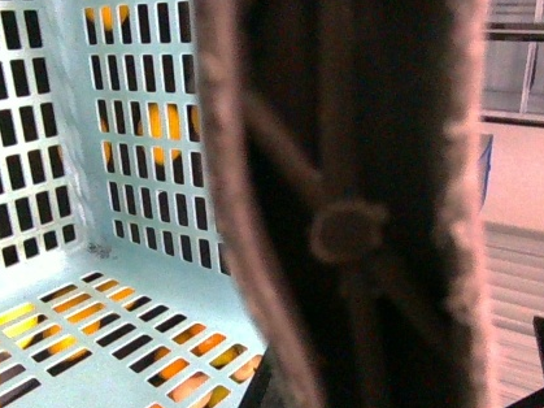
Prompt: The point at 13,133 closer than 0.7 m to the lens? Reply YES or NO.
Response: YES

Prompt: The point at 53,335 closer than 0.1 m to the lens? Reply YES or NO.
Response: NO

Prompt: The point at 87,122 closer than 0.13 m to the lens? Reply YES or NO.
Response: NO

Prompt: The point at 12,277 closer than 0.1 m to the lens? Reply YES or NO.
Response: NO

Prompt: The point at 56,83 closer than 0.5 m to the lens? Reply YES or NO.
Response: YES

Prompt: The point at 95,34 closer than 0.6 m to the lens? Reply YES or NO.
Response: YES

